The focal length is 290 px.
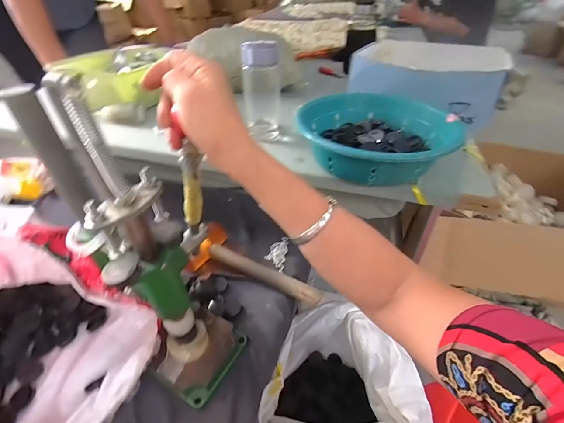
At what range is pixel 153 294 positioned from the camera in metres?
0.335

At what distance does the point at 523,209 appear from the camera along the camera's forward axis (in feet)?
3.815

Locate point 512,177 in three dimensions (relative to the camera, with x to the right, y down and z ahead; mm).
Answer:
(1014, -149, 1269)

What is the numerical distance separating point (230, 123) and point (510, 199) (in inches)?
51.32

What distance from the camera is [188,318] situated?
0.401 m

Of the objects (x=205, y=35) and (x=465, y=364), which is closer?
(x=465, y=364)

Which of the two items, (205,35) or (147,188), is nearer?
(147,188)

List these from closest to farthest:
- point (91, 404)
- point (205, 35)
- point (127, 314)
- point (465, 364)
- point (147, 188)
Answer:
point (465, 364) < point (147, 188) < point (91, 404) < point (127, 314) < point (205, 35)

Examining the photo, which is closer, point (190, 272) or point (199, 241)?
point (199, 241)

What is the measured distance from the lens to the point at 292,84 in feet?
2.625

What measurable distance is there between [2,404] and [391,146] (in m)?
0.701

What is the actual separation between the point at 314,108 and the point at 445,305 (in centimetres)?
40.6

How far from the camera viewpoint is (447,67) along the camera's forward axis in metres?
0.696

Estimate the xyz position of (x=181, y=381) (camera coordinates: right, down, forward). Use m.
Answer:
(-0.138, 0.233, 0.397)

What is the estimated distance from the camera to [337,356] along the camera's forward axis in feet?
2.387

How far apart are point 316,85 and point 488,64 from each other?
1.724 feet

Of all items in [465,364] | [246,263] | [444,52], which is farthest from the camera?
[444,52]

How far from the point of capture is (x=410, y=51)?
76.4 cm

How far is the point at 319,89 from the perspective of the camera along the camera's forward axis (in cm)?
105.3

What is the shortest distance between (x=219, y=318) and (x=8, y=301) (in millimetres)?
344

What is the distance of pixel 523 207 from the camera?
1.162m

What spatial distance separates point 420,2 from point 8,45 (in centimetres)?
225.6

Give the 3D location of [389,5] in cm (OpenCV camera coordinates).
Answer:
(68.4, -131.5, 184.6)
